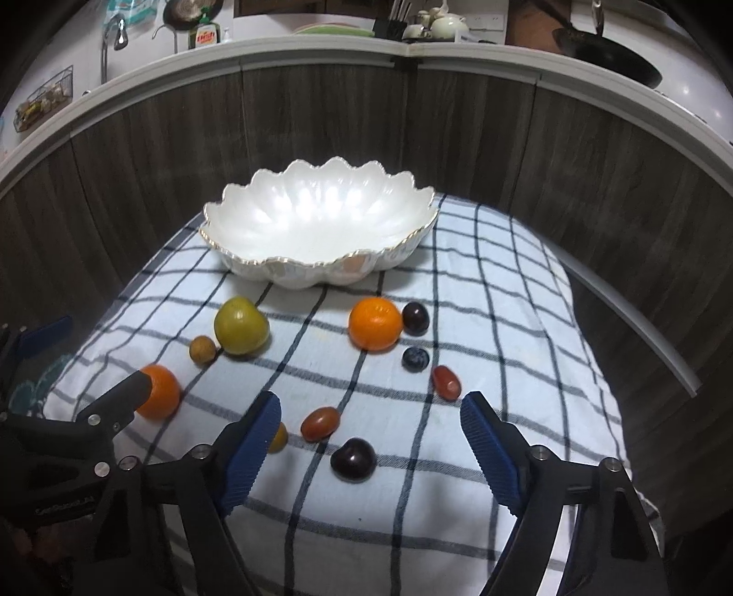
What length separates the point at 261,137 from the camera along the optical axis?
50.6 cm

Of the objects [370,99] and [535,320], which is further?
[370,99]

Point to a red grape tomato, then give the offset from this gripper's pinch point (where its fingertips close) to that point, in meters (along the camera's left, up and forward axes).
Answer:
[320, 422], offset (0.033, -0.033, 0.043)

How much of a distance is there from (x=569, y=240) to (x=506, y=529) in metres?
0.52

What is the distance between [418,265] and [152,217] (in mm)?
580

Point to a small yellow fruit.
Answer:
(279, 438)

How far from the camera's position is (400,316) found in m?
0.23

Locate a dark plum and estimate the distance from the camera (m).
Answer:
(353, 460), 0.151 m

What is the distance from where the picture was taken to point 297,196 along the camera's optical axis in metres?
0.40

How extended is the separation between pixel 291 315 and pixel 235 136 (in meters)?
0.49

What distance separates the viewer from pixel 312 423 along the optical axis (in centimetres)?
17.2

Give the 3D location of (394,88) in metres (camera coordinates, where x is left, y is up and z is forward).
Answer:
(-0.065, 0.612, 0.577)

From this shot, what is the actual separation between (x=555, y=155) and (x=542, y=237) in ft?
0.59

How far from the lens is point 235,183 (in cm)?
54.2

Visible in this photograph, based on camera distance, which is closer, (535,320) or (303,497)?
(303,497)

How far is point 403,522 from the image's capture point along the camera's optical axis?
0.451ft

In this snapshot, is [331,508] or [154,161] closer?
[331,508]

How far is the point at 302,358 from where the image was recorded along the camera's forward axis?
227mm

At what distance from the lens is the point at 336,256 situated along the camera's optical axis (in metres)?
0.32

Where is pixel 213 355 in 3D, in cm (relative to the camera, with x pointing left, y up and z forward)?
(13.3, -3.3, 21.2)
